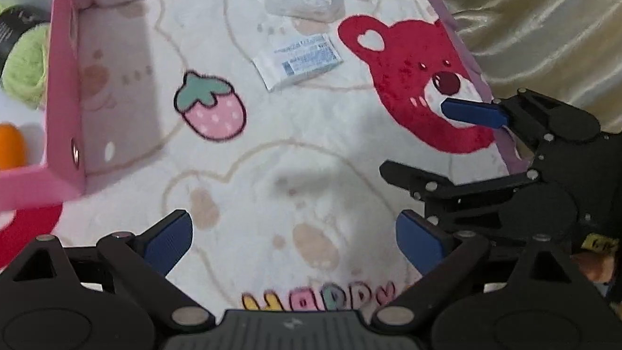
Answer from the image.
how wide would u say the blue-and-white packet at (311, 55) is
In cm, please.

4.4cm.

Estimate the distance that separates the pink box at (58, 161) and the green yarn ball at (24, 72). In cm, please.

10.9cm.

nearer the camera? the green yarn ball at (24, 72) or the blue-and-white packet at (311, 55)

The green yarn ball.

